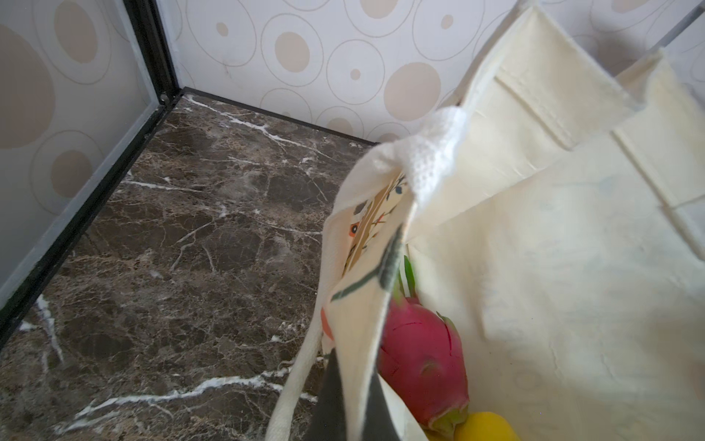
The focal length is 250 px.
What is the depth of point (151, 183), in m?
0.330
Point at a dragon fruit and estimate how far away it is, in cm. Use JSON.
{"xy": [419, 359], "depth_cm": 23.0}
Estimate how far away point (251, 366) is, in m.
0.259
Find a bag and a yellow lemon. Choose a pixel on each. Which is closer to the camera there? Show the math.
Bag: at (539, 198), depth ≈ 19.5 cm
Yellow lemon: at (485, 426), depth ≈ 21.8 cm
Compare the depths: 19.5 < 21.8
Closer to the camera: bag
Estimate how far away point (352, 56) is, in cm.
41.8
